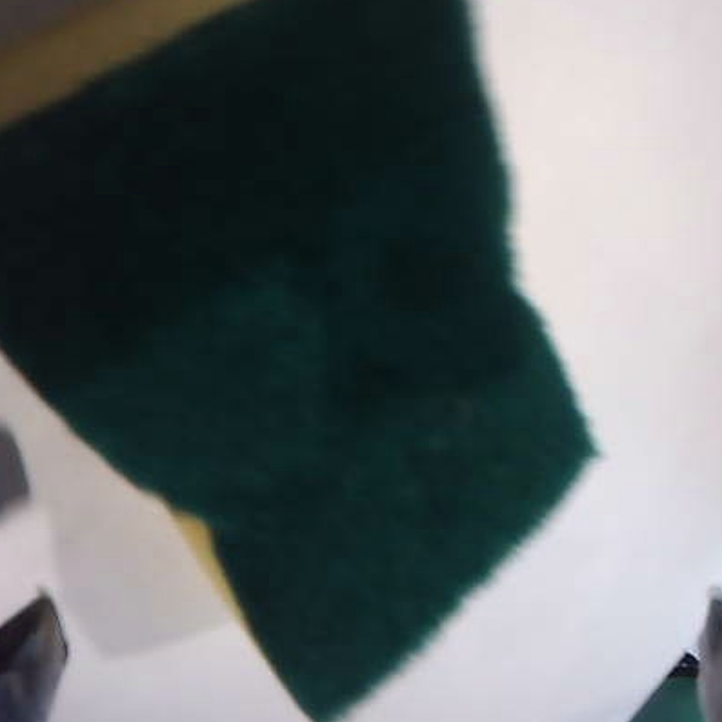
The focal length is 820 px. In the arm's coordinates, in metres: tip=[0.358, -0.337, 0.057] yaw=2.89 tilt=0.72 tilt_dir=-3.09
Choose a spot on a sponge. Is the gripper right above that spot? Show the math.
Sponge: at (215, 204)
Going straight down, the gripper lands at: (275, 529)
Error right in the image ≈ -0.007 m
Error up in the image ≈ 0.046 m
Image right, in the arm's axes = (cos(yaw), sin(yaw)) = (cos(2.89), sin(2.89)) = (-0.969, 0.249)
Image up, in the arm's axes = (-sin(yaw), cos(yaw)) = (-0.249, -0.969)
Move = error right · image right + error up · image up = -0.007 · (-0.969, 0.249) + 0.046 · (-0.249, -0.969) = (-0.005, -0.046) m
New position = tip + move = (0.358, -0.337) + (-0.005, -0.046) = (0.353, -0.383) m
Length of the move = √((-0.005)² + (-0.046)²) = 0.046 m
Lined up (within 0.02 m)? 0.046 ≥ 0.02, so no
